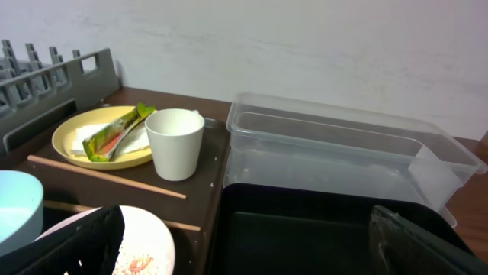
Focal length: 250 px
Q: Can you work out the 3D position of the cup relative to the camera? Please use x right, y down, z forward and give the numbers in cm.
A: (-9.9, -1.7, 36.0)
